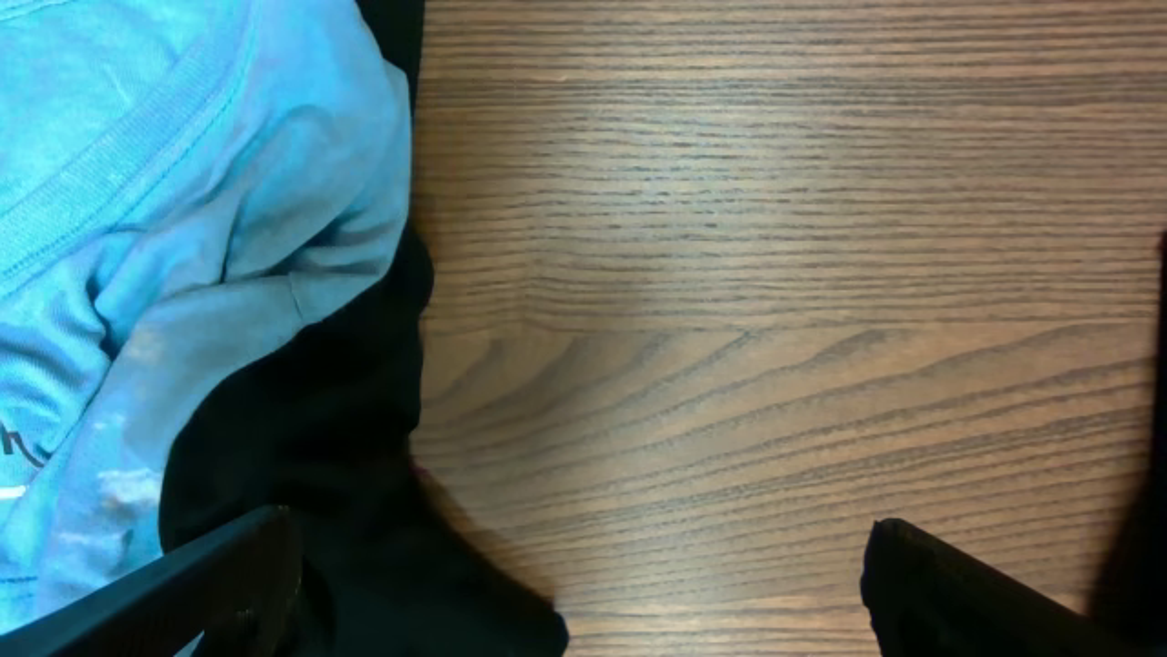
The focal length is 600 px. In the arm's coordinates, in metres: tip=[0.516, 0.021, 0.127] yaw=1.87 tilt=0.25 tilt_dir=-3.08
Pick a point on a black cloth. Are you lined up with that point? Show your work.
Black cloth: at (294, 438)
Going straight down, the gripper lands at: (562, 345)
Gap right in the image ≈ -0.091 m
Gap up in the image ≈ -0.025 m
Image right, in the arm's axes = (cos(yaw), sin(yaw)) = (cos(1.87), sin(1.87)) = (-0.295, 0.956)
Image up, in the arm's axes = (-sin(yaw), cos(yaw)) = (-0.956, -0.295)
Move = gap right × image right + gap up × image up = -0.091 × (-0.295, 0.956) + (-0.025) × (-0.956, -0.295) = (0.051, -0.080) m
Target = tip + move = (0.516, 0.021) + (0.051, -0.080) = (0.567, -0.059) m
Length of the move = √(0.051² + (-0.080)²) = 0.095 m
Lined up (within 0.02 m)? 0.095 ≥ 0.02, so no
